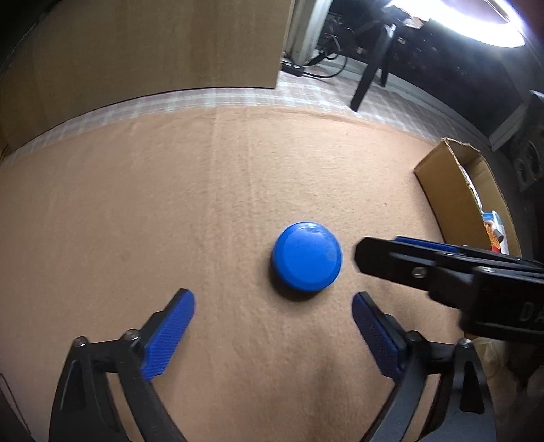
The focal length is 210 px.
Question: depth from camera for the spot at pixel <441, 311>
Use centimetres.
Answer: 15.2

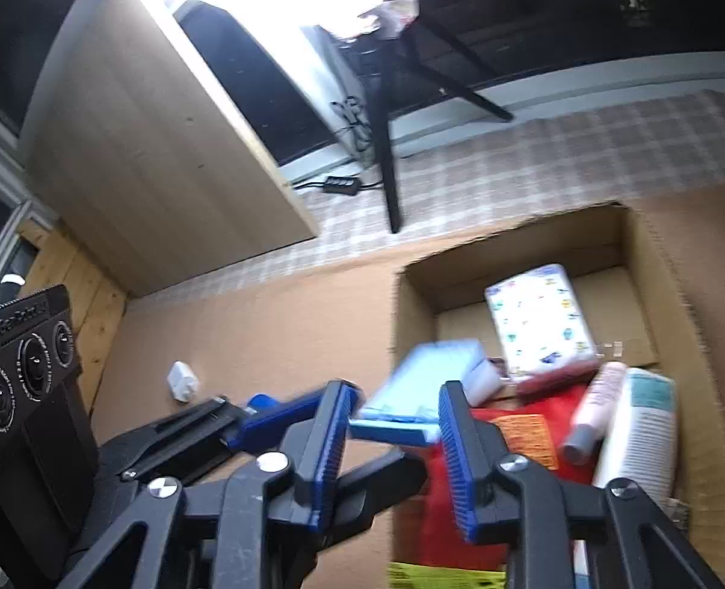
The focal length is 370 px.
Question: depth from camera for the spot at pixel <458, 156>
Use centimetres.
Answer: 38.0

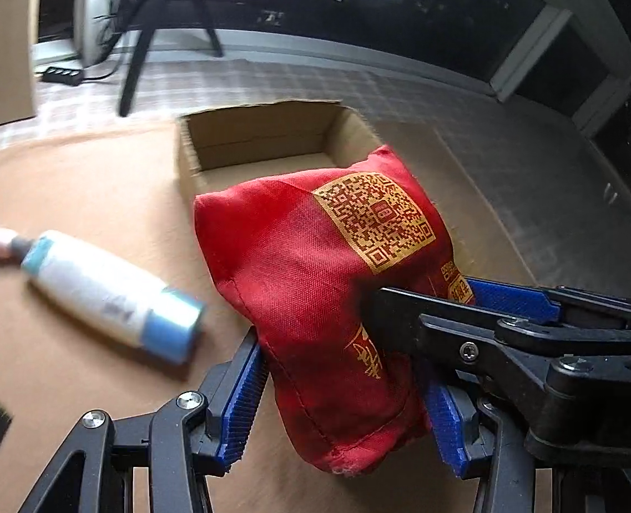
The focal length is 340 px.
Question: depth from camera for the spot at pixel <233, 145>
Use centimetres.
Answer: 27.6

